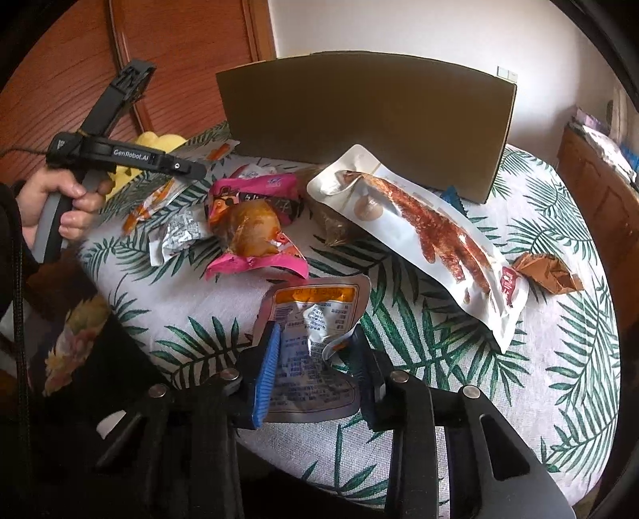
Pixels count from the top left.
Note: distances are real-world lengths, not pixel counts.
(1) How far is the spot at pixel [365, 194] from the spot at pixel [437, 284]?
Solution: 75 mm
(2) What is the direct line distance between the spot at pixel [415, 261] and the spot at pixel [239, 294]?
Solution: 111 mm
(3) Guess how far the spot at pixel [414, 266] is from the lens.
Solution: 156 mm
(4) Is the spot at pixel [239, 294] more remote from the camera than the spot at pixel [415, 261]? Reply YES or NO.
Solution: YES
